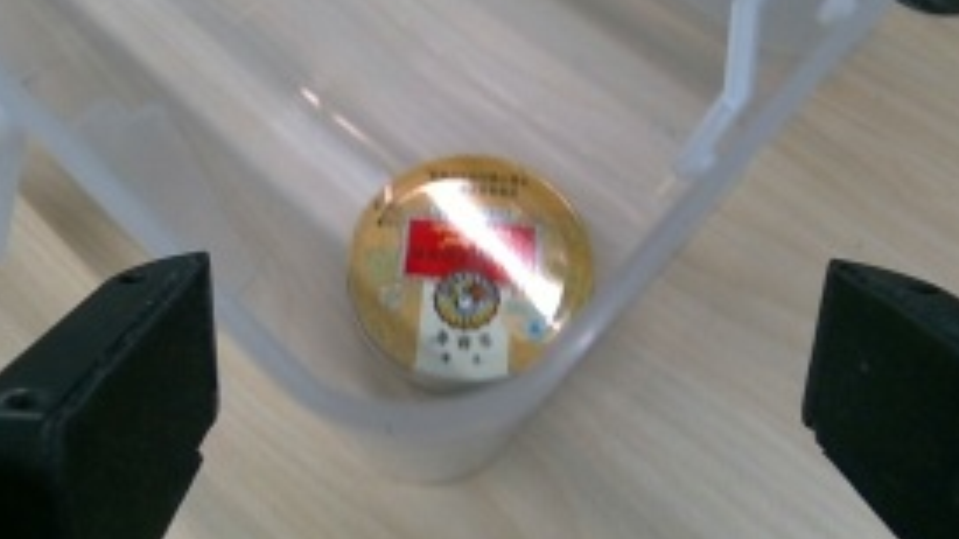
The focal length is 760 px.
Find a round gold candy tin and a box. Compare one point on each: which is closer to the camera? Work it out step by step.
Round gold candy tin: at (470, 250), depth ≈ 22.2 cm
Box: at (260, 5), depth ≈ 29.2 cm
Compare the depths: 22.2 < 29.2
Closer to the camera: round gold candy tin
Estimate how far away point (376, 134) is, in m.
0.267
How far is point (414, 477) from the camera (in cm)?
21.7
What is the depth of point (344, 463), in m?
0.219
